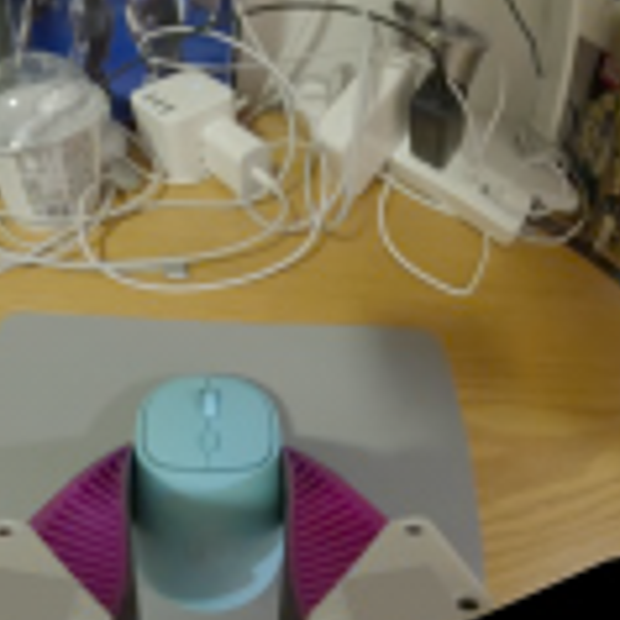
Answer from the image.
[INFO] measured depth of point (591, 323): 32 centimeters
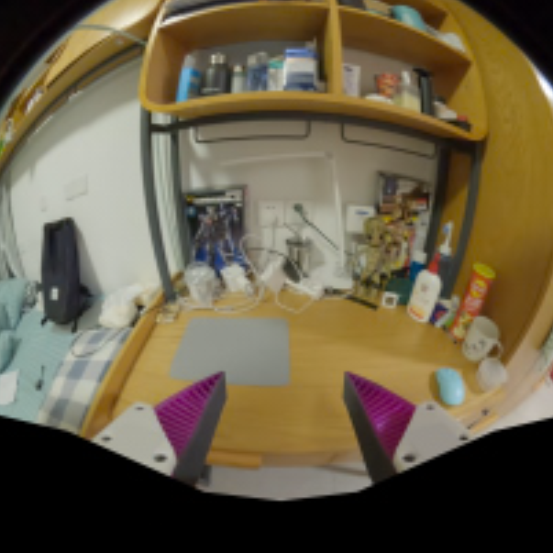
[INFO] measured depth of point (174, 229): 78 centimeters
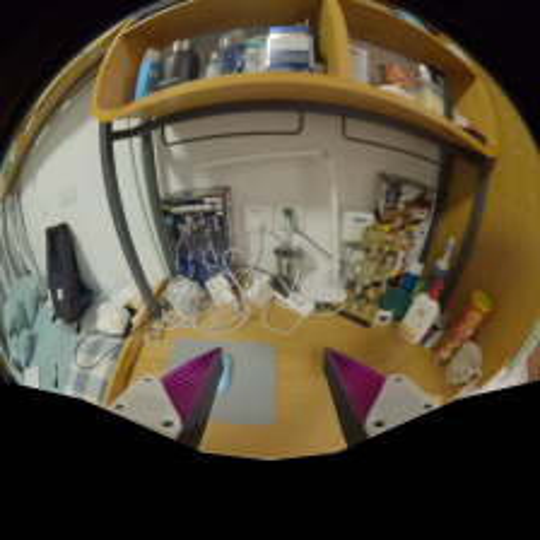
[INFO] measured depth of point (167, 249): 61 centimeters
